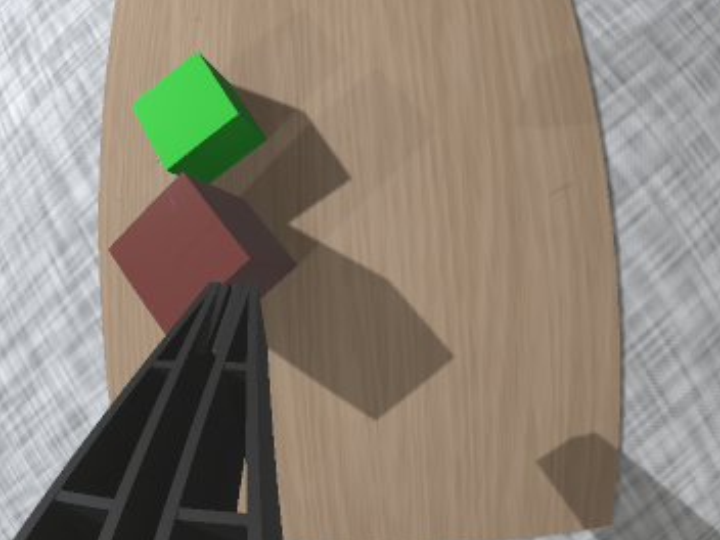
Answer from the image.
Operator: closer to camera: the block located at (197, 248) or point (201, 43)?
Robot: The block located at (197, 248) is closer.
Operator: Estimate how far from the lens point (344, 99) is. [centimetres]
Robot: 18.7 cm, roughly.
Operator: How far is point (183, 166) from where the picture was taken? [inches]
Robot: It's roughly 6.6 in from the lens.
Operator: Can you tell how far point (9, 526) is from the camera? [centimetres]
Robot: 21.1 cm.
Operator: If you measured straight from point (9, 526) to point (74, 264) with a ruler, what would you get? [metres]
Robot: Roughly 0.173 m.
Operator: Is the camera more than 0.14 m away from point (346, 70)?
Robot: yep
